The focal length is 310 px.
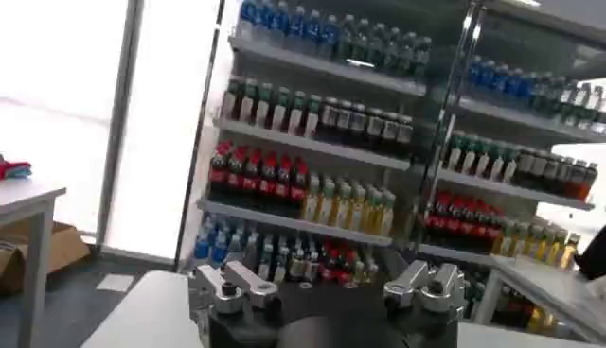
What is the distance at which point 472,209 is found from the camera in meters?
1.502

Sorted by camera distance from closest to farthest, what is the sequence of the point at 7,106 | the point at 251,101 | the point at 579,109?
the point at 251,101 → the point at 579,109 → the point at 7,106

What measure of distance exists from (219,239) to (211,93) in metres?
0.621

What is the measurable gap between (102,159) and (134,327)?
178.5 centimetres

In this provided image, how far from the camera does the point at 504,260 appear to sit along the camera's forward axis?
50.28 inches

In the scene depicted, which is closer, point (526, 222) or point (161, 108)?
point (526, 222)

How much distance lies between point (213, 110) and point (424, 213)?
0.981m

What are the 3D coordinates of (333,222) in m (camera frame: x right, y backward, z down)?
(0.134, -1.414, 0.202)

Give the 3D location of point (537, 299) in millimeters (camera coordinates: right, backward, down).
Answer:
(824, -1094, 429)

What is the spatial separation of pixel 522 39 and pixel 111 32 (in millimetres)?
2254

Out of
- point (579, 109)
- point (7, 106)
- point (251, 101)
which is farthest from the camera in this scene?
point (7, 106)

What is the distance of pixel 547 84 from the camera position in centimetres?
151.2

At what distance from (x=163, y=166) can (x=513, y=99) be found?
1.953 m

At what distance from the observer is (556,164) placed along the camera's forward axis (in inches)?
59.64

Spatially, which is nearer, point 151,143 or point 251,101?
point 251,101

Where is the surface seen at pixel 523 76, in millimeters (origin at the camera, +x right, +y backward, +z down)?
(1060, -1498, -494)

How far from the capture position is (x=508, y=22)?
4.738ft

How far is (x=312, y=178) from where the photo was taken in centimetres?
142.0

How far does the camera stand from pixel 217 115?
1.347m

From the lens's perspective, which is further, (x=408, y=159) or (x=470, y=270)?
(x=470, y=270)

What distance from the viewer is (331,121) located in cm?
138.9

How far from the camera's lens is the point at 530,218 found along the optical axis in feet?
5.572

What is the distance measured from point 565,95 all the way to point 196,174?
1786mm
